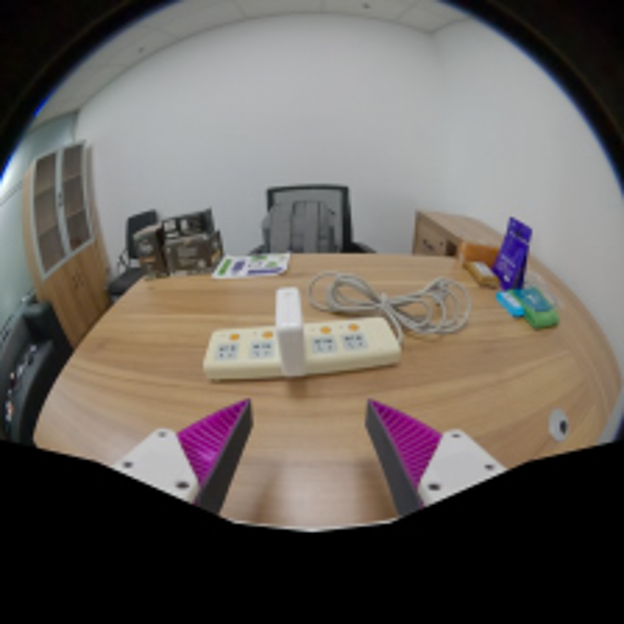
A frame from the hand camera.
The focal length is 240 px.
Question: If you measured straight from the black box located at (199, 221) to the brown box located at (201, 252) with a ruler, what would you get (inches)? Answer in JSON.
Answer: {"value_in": 3.2}

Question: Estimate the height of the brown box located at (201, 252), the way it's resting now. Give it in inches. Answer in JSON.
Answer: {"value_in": 3.8}

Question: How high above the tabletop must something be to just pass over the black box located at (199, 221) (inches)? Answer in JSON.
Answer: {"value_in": 6.3}

